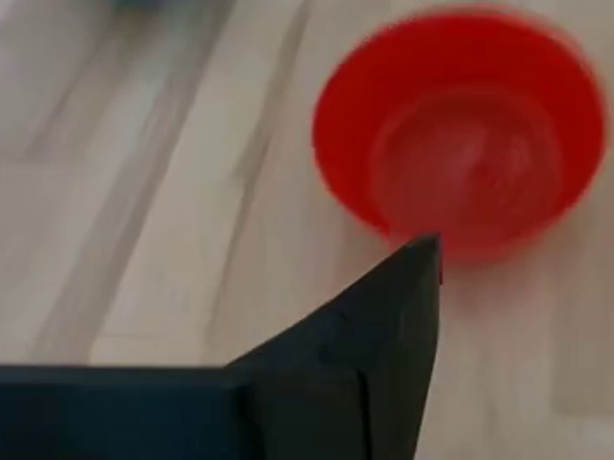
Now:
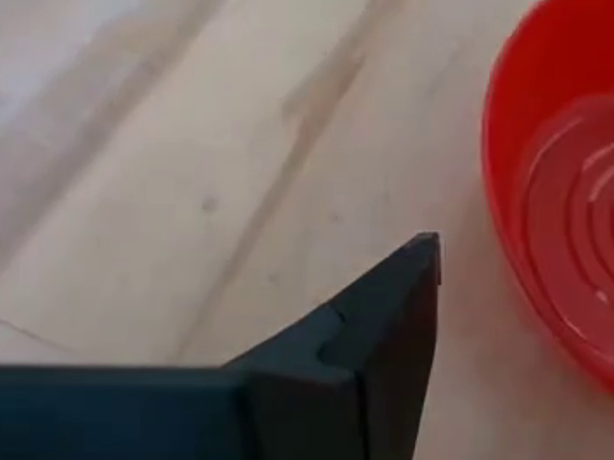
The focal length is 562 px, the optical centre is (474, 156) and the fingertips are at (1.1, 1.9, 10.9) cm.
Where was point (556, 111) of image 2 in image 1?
[382, 124]
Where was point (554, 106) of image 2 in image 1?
[381, 123]
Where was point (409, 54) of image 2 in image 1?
[296, 121]
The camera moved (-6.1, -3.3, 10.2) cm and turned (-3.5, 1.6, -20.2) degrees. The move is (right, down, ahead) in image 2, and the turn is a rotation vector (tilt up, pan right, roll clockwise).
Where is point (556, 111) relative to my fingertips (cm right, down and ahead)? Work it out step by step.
Same point in image 1: (382, 124)
Lens distortion: small
With the camera's turn undone = (382, 124) rotated by (3.5, -1.6, 20.2) degrees = (388, 57)
Disparity in x = 388 − 556 = -168 px
Pixels from centre = 388 − 474 = -86 px
Depth = (focal length × move right − pixels from centre × move ahead) ÷ disparity = (562 × (-6.1) − (-86) × 10.2) ÷ (-168) = (-3428.2 − (-877.2)) ÷ (-168) = -2551 ÷ (-168) = 15.2 cm
Right of the camera = (x − centre x) × depth ÷ focal length = (556 − 474) × 15.2 ÷ 562 = 2.2 cm
Down from the camera = (y − centre y) × depth ÷ focal length = (111 − 156) × 15.2 ÷ 562 = -1.2 cm
Offset = (right, down, depth) − fingertips = (2.2, -1.2, 15.2) − (1.1, 1.9, 10.9) = (1.1, -3.1, 4.3) cm
Between the fingers? no
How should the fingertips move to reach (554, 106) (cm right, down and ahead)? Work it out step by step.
Same point in image 1: (381, 123)
Lens distortion: small
With the camera's turn undone = (381, 123) rotated by (3.5, -1.6, 20.2) degrees = (388, 56)
Disparity in x = 388 − 554 = -166 px
Pixels from centre = 388 − 474 = -86 px
Depth = (focal length × move right − pixels from centre × move ahead) ÷ disparity = (562 × (-6.1) − (-86) × 10.2) ÷ (-166) = (-3428.2 − (-877.2)) ÷ (-166) = -2551 ÷ (-166) = 15.4 cm
Right of the camera = (x − centre x) × depth ÷ focal length = (554 − 474) × 15.4 ÷ 562 = 2.2 cm
Down from the camera = (y − centre y) × depth ÷ focal length = (106 − 156) × 15.4 ÷ 562 = -1.4 cm
Offset = (right, down, depth) − fingertips = (2.2, -1.4, 15.4) − (1.1, 1.9, 10.9) = (1.1, -3.3, 4.5) cm
Between the fingers? no
